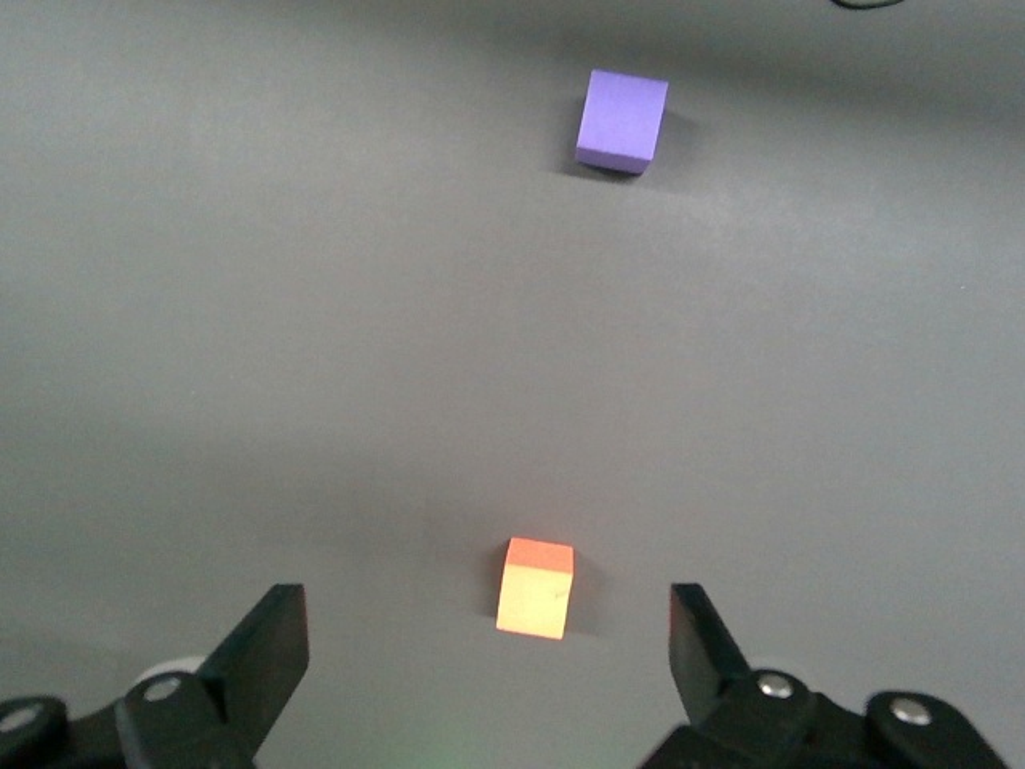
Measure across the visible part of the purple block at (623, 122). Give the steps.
True size ~ 6.0 cm
Endpoints: (584, 114), (658, 129)
Apparent size = sqrt((658 - 584)**2 + (129 - 114)**2) = 76 px
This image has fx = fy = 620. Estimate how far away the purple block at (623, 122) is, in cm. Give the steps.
Depth = focal length * true size / apparent size = 620 * 6.0 / 76 = 48.9 cm
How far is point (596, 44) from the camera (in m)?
0.534
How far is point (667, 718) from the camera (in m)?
0.613
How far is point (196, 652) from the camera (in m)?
0.644
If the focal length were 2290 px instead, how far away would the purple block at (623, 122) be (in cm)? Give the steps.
Depth = focal length * true size / apparent size = 2290 * 6.0 / 76 = 180.8 cm
